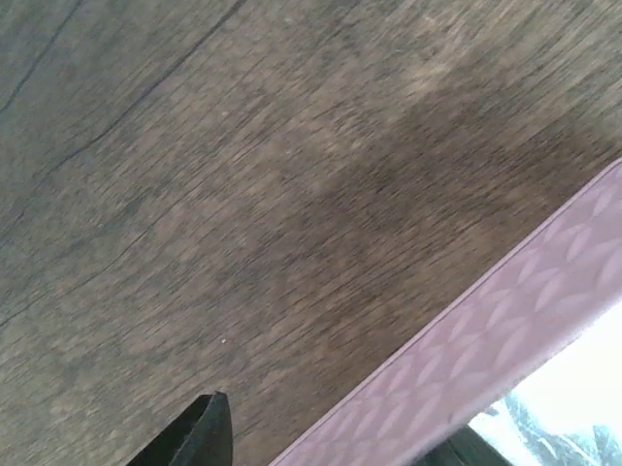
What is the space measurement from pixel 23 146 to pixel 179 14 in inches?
2.40

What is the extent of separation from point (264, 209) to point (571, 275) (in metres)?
0.071

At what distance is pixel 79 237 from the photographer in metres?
0.134

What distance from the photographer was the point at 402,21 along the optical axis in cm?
10.3

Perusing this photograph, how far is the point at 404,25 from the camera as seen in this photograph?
103 mm

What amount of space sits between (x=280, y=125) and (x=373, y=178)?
0.026 m

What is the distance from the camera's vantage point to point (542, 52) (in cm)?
9.7

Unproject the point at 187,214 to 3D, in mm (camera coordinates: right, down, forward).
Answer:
(-33, -5, 124)

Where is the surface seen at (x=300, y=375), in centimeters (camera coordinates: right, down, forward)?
(-0.3, 3.8, 12.2)

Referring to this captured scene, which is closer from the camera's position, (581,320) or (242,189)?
(581,320)

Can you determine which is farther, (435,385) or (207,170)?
(207,170)

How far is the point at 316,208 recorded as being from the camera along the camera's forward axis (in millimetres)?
114

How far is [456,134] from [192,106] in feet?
0.213

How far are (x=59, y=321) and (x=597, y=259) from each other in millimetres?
142

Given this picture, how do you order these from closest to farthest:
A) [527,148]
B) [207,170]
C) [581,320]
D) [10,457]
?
[581,320], [527,148], [207,170], [10,457]

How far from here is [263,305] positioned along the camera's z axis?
122mm

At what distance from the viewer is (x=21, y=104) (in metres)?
0.132

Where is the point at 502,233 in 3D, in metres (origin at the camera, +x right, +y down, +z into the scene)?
(0.043, 0.000, 0.104)

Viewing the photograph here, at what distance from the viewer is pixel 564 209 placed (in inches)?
3.89

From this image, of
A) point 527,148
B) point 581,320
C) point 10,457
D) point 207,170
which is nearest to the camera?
point 581,320

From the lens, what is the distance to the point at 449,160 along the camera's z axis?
0.105 meters

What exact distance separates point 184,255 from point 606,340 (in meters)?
0.104

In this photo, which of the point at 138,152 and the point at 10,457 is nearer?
the point at 138,152
